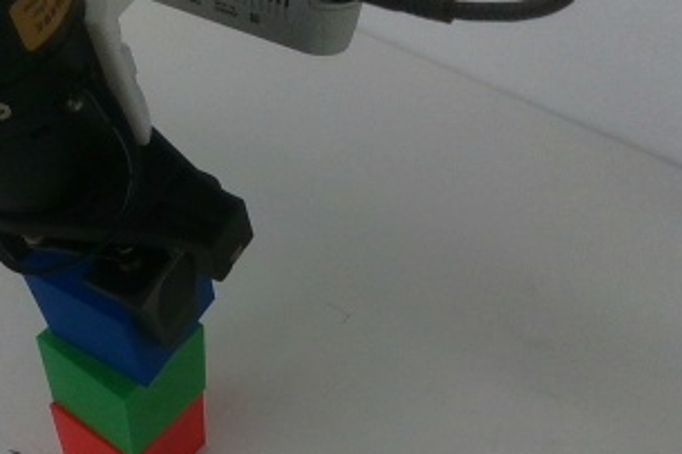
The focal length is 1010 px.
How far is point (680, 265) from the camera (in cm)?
58.3
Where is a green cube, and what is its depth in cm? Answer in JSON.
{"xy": [124, 408], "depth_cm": 40.9}
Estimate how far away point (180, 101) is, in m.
0.66
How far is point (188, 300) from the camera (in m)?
0.36
